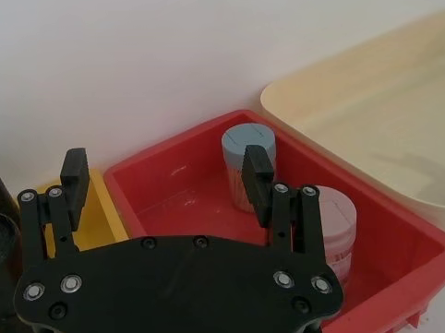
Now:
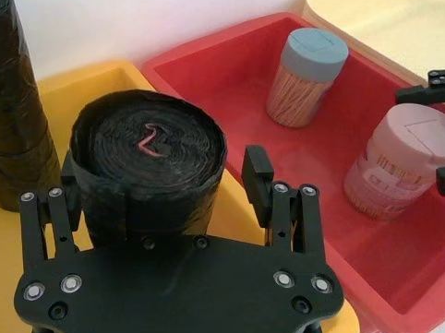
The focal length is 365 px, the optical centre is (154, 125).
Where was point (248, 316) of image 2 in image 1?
on the gripper
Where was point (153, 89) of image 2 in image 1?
[108, 190]
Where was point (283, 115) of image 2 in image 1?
[242, 202]
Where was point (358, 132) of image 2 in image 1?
hidden
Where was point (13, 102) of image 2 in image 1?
out of view
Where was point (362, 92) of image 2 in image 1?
[303, 175]
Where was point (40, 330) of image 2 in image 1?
on the gripper
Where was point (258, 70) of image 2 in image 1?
hidden
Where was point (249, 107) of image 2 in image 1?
[219, 196]
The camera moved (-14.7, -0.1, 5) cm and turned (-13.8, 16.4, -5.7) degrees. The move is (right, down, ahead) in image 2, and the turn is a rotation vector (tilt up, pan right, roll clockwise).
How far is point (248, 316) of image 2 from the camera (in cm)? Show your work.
In image 1: it moves with the camera, so can't triangulate
Estimated depth ≈ 9.5 cm
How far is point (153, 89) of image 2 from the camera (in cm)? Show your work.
In image 1: (108, 190)
Lens distortion: small
Without the rotation = (108, 190) rotated by (13.8, -16.4, 5.7) degrees = (-7, 92)
Disparity in x = -7 − 153 = -160 px
Pixels from centre = -7 − 154 = -161 px
Depth = (focal length × move right − pixels from centre × move ahead) ÷ disparity = (365 × (-14.7) − (-161) × 5) ÷ (-160) = (-5365.5 − (-805)) ÷ (-160) = -4560.5 ÷ (-160) = 28.5 cm
